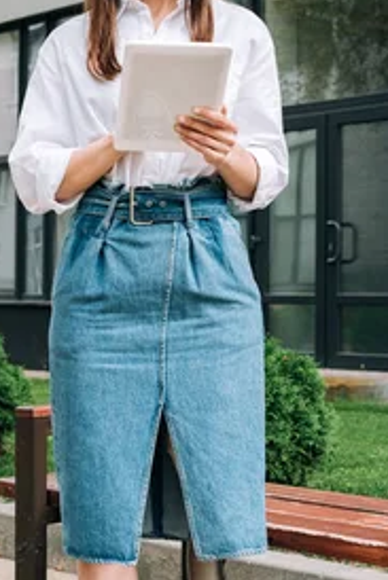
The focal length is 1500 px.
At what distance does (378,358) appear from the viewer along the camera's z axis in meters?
13.5

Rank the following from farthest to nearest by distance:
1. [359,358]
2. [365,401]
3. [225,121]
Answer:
[359,358] → [365,401] → [225,121]

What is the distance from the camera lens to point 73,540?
143 inches

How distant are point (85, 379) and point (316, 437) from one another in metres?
3.20

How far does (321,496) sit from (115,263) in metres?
1.44

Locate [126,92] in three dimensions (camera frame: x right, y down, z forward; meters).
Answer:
(-0.15, -0.43, 3.22)

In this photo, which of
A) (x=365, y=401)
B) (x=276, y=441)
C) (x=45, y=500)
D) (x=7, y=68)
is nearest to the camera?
(x=45, y=500)

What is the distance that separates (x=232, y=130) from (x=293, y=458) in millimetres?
3505

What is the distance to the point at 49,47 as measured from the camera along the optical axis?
3696mm

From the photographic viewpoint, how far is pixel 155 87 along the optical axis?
10.6 ft

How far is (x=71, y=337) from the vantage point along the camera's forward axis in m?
3.64

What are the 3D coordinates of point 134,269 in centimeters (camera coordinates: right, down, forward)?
(-14, -5, 359)

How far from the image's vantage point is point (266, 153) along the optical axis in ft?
11.9

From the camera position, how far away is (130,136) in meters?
3.30

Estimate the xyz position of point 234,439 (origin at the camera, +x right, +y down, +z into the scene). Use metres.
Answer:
(0.10, 0.36, 3.64)

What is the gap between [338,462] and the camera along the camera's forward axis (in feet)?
25.0

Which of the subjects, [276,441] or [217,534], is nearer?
[217,534]

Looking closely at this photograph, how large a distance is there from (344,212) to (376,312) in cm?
101

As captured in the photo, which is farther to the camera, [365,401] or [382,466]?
[365,401]

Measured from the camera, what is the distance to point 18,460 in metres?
4.82

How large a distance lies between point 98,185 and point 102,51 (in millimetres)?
321

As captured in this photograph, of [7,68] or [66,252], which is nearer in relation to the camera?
[66,252]

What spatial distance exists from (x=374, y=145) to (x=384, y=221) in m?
0.70
